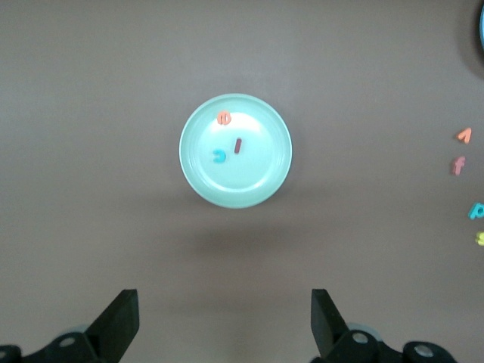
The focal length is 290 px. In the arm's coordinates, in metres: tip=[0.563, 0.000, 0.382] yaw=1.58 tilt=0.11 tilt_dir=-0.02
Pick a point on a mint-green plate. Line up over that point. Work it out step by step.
Mint-green plate: at (232, 179)
Spot straight below the gripper: (239, 177)
Offset right in the image ≈ -0.012 m
Offset up in the image ≈ -0.003 m
Image right, in the arm's axes = (cos(yaw), sin(yaw)) = (cos(1.58), sin(1.58)) = (-0.009, 1.000)
Image up, in the arm's axes = (-sin(yaw), cos(yaw)) = (-1.000, -0.009)
Move = offset right * image right + offset up * image up = -0.012 * (-0.009, 1.000) + (-0.003) * (-1.000, -0.009) = (0.003, -0.012) m
New position = tip + move = (0.563, 0.000) + (0.003, -0.012) = (0.566, -0.012) m
Length of the move = sqrt(0.003^2 + (-0.012)^2) = 0.012 m
Already lined up (within 0.02 m)? 0.012 < 0.02, so yes
